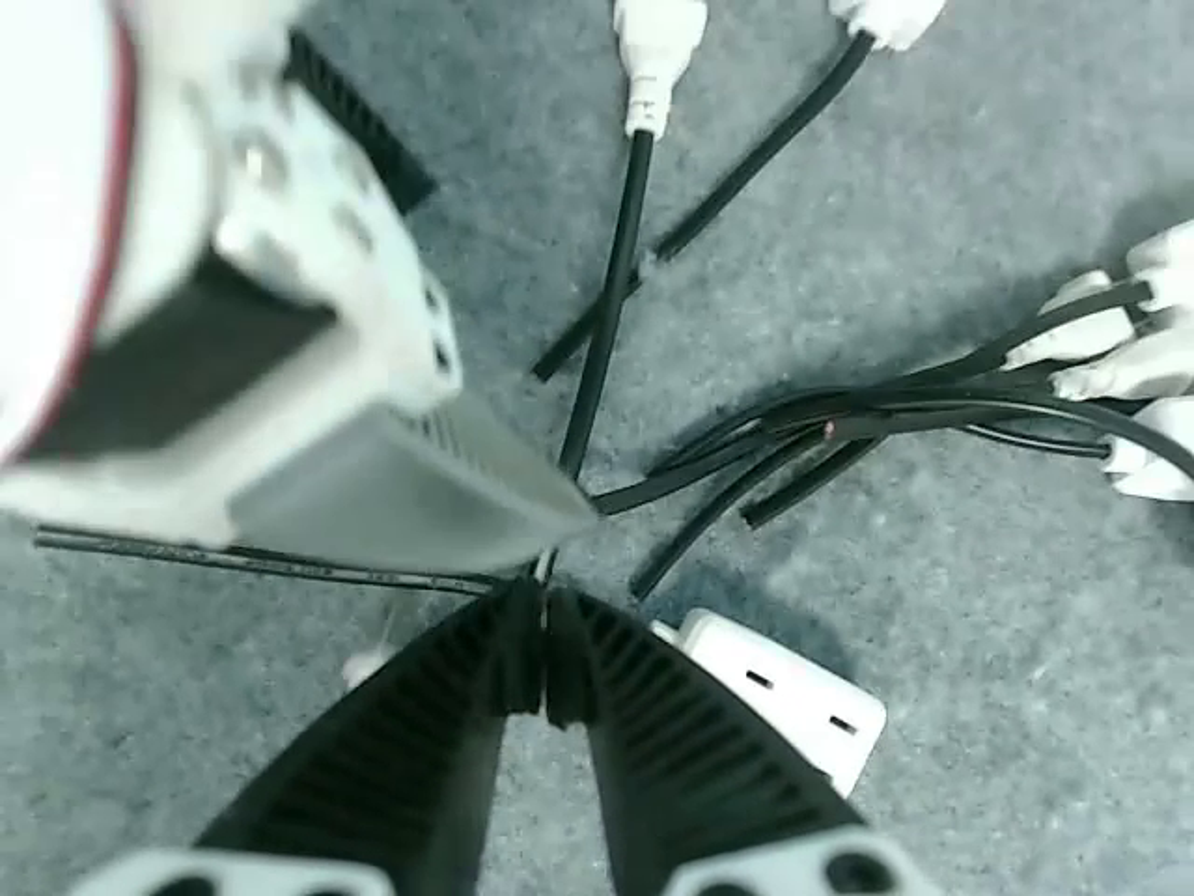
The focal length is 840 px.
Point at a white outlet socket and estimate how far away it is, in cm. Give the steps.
Position in the image: (775, 693)
Edge pixels: (700, 608), (869, 755)
Apparent size = √((869 − 700)² + (755 − 608)²) = 224 px
Actual size ≈ 4.9 cm
Distance from the camera = focal length × actual size ÷ apparent size = 840 × 4.9 ÷ 224 = 18.4 cm
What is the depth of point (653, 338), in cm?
21.6
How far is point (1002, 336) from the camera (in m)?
0.215
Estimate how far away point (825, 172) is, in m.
0.231
